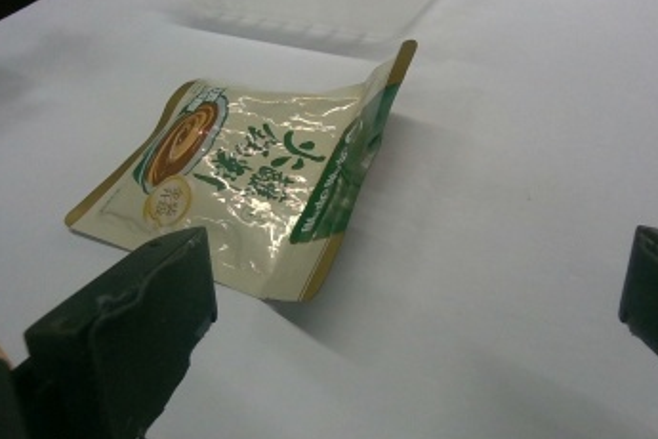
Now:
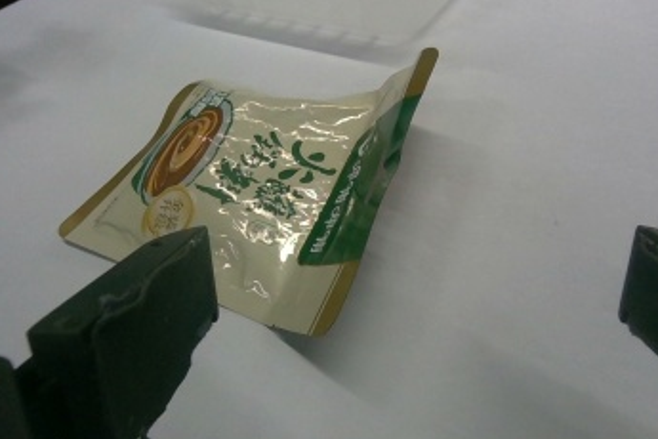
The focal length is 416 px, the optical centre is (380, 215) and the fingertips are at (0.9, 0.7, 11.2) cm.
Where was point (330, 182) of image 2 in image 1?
[320, 168]
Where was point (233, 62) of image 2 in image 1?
[228, 61]
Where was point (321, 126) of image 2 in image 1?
[310, 118]
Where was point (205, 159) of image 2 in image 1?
[201, 150]
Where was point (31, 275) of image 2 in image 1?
[39, 262]
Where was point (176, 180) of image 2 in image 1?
[175, 170]
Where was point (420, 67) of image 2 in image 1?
[400, 58]
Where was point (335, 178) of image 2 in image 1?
[324, 164]
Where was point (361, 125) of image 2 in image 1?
[348, 115]
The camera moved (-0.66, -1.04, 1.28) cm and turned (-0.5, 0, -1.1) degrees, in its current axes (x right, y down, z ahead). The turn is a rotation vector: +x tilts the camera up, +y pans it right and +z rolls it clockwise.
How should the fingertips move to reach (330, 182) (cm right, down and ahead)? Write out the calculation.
In image 1: (320, 168)
Lens distortion: small
With the camera's turn undone = (320, 168) rotated by (0.5, 0, 1.1) degrees = (321, 163)
Parallax in y = 163 - 182 = -19 px
Pixels from centre = 163 - 215 = -52 px
Depth = (focal length * move down - pixels from centre * move ahead) / parallax = (416 * (-1.04) - (-52) * 1.28) / (-19) = (-432.64 - (-66.56)) / (-19) = -366.08 / (-19) = 19.3 cm
Right of the camera = (x - centre x) * depth / focal length = (330 - 380) * 19.3 / 416 = -2.3 cm
Down from the camera = (y - centre y) * depth / focal length = (182 - 215) * 19.3 / 416 = -1.5 cm
From the fingertips = (right, down, depth) - fingertips = (-2.3, -1.5, 19.3) - (0.9, 0.7, 11.2) = (-3.2, -2.2, 8.1) cm
Between the fingers? no
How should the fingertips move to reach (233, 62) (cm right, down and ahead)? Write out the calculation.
In image 1: (228, 61)
Lens distortion: small
With the camera's turn undone = (228, 61) rotated by (0.5, 0, 1.1) degrees = (231, 54)
Parallax in y = 54 - 62 = -8 px, too small to triangulate
Depth ≈ 28.9 cm
Right of the camera = (x - centre x) * depth / focal length = (233 - 380) * 28.9 / 416 = -10.2 cm
Down from the camera = (y - centre y) * depth / focal length = (62 - 215) * 28.9 / 416 = -10.6 cm
From the fingertips = (right, down, depth) - fingertips = (-10.2, -10.6, 28.9) - (0.9, 0.7, 11.2) = (-11.1, -11.3, 17.7) cm
Between the fingers? no
